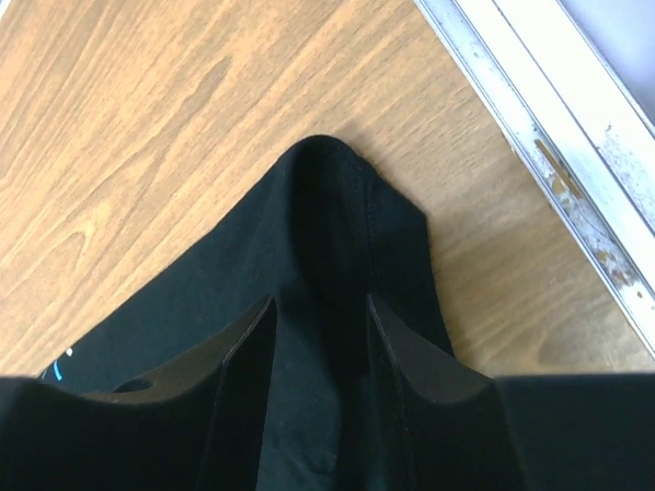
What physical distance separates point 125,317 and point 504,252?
0.19 meters

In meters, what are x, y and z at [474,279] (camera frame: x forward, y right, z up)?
(0.149, 0.051, -0.012)

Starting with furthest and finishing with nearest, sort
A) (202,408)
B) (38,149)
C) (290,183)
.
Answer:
(38,149) → (290,183) → (202,408)

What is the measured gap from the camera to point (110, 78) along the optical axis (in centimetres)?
21.8

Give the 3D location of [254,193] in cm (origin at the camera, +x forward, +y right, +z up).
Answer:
(18.1, -3.0, 2.2)

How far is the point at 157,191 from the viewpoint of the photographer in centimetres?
21.4

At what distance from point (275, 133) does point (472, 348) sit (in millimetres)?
113

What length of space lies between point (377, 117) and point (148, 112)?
0.12 meters

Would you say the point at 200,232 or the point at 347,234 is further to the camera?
the point at 200,232

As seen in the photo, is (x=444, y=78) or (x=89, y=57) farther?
(x=89, y=57)

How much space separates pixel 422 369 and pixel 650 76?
0.13 metres

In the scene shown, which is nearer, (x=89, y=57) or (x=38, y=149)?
(x=89, y=57)

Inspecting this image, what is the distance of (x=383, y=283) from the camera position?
0.16 meters

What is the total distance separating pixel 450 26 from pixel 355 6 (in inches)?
1.55

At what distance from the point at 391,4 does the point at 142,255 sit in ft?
0.54

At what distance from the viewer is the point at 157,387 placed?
0.07 meters

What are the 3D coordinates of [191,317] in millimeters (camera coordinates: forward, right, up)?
(208, -65, -35)

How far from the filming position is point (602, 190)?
0.14 m

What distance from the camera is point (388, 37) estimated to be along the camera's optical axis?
15.1 cm

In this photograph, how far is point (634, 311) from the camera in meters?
0.13

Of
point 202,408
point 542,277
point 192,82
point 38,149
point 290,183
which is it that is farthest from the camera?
point 38,149

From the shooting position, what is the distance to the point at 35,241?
268 millimetres

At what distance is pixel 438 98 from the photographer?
147 millimetres
